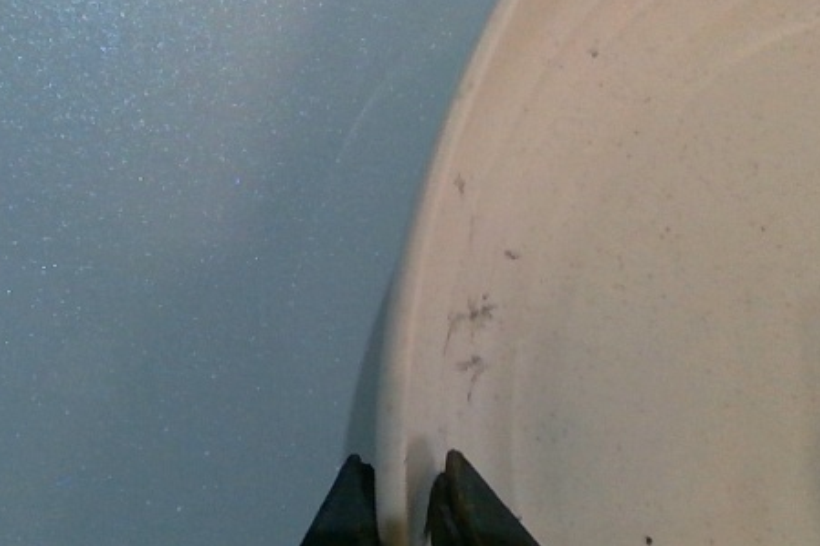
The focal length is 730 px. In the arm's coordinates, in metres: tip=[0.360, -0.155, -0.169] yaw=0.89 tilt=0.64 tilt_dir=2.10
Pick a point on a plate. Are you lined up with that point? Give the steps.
Plate: at (656, 294)
Spot straight below the gripper: (397, 477)
Offset right in the image ≈ 0.043 m
Offset up in the image ≈ 0.027 m
Image right, in the arm's axes = (cos(yaw), sin(yaw)) = (cos(0.89), sin(0.89)) = (0.629, 0.777)
Image up, in the arm's axes = (-sin(yaw), cos(yaw)) = (-0.777, 0.629)
Move = offset right × image right + offset up × image up = 0.043 × (0.629, 0.777) + 0.027 × (-0.777, 0.629) = (0.006, 0.050) m
New position = tip + move = (0.360, -0.155) + (0.006, 0.050) = (0.366, -0.105) m
Distance to move = √(0.006² + 0.050²) = 0.050 m
Lined up (within 0.02 m)? 0.050 ≥ 0.02, so no
